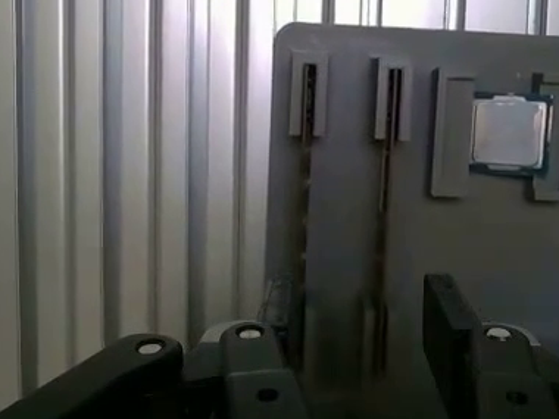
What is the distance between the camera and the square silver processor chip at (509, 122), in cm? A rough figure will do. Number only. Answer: 26
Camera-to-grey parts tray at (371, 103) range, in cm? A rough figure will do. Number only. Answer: 26
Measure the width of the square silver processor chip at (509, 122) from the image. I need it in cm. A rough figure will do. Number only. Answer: 3
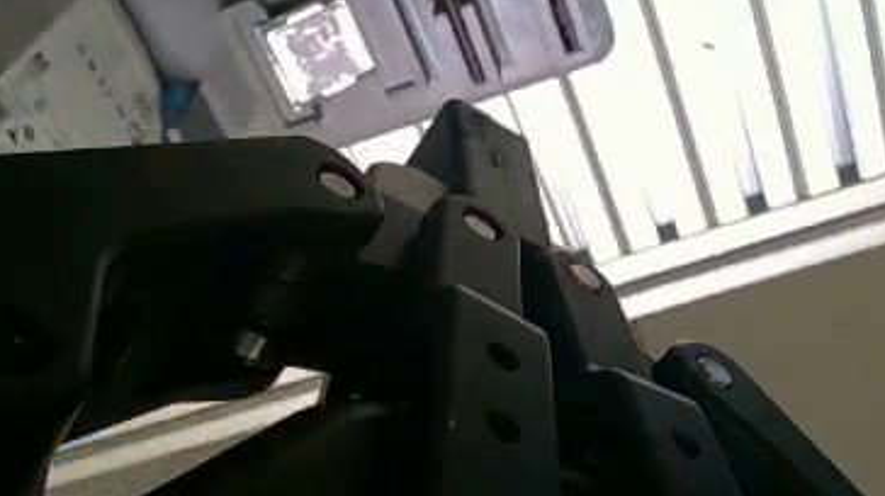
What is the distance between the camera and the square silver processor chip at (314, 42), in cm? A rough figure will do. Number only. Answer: 36
